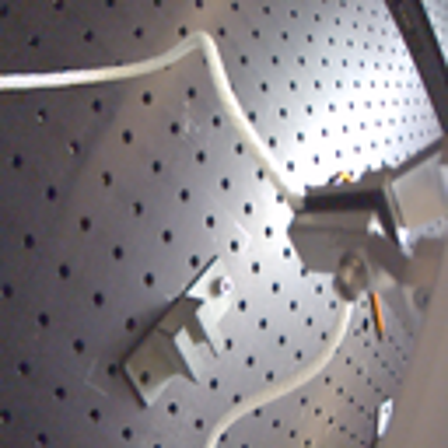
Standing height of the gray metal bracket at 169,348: 1 inch
